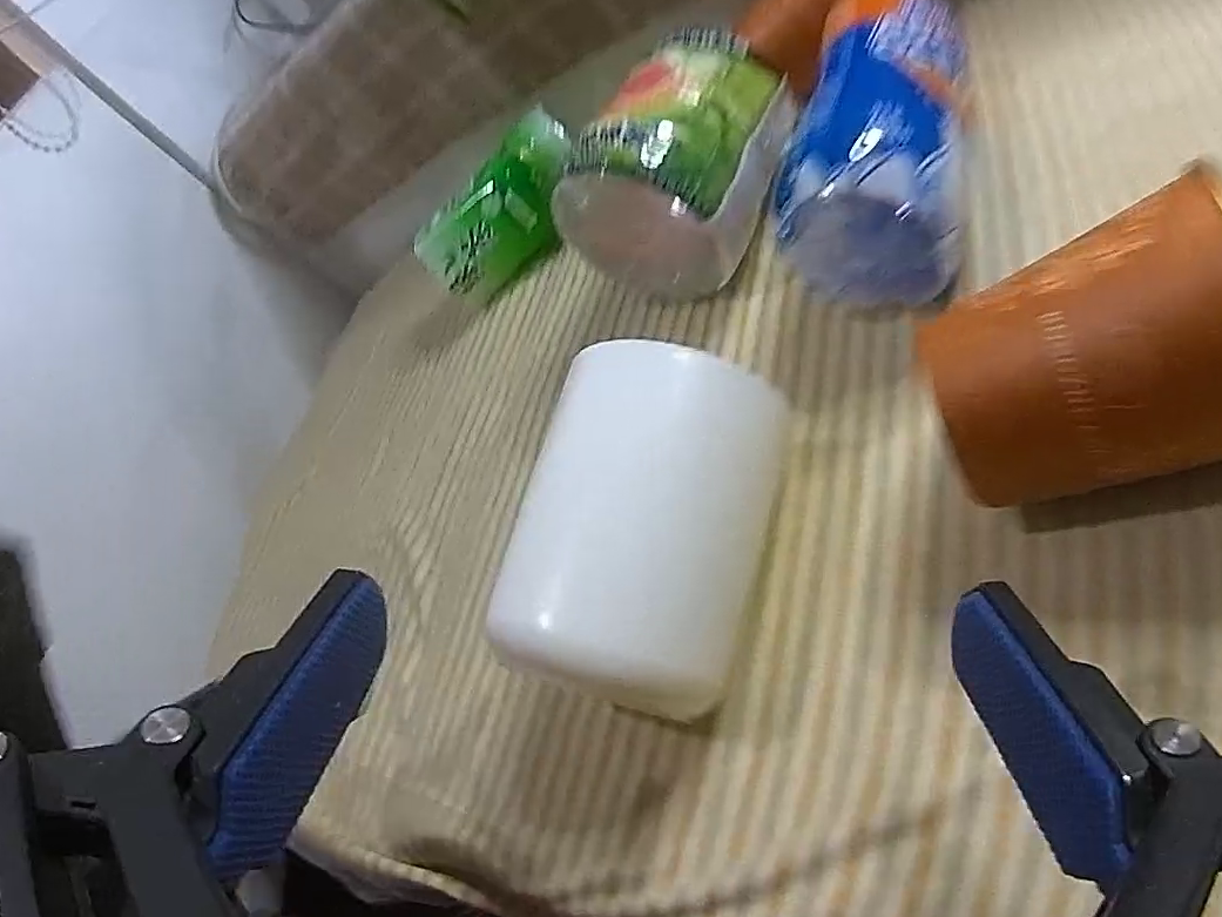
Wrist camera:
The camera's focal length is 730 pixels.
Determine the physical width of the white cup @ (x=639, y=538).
2.7 in
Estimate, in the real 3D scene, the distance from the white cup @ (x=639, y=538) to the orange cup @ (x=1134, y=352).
5.1 in
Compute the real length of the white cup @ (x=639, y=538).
3.9 in
